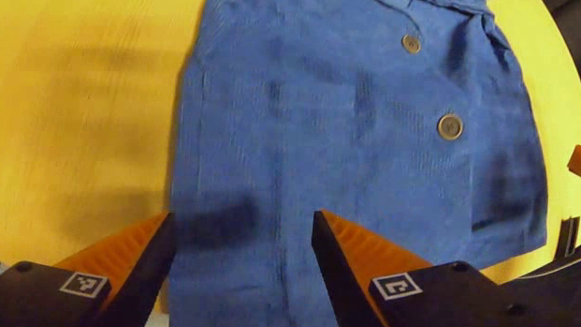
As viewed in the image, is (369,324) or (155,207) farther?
(155,207)

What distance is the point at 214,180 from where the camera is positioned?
0.616 ft

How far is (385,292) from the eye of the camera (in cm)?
8.0

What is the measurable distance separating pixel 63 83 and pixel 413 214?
303 millimetres

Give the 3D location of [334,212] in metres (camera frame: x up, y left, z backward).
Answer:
(-0.037, -0.030, -0.197)

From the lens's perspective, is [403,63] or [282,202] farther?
[403,63]

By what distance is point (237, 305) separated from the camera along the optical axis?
0.571 ft

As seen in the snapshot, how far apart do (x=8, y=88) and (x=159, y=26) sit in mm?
165

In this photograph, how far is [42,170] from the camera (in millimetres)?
174

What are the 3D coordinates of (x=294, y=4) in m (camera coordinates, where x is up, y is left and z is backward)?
(0.165, -0.008, -0.240)

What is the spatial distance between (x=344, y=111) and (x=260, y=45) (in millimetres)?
90

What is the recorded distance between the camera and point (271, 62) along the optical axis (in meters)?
0.217

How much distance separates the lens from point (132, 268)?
91 millimetres

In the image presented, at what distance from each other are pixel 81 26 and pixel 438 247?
37.8cm

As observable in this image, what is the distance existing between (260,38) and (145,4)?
126 millimetres

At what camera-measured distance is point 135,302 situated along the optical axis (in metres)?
0.084

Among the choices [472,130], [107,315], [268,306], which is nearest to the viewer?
[107,315]

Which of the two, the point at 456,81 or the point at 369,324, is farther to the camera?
the point at 456,81

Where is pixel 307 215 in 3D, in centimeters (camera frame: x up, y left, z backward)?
(-3.9, -1.2, -19.3)

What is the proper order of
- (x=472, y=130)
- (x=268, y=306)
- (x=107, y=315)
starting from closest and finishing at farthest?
(x=107, y=315) → (x=268, y=306) → (x=472, y=130)

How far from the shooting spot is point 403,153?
21.2 cm

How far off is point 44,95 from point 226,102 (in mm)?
165

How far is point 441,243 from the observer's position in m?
0.201
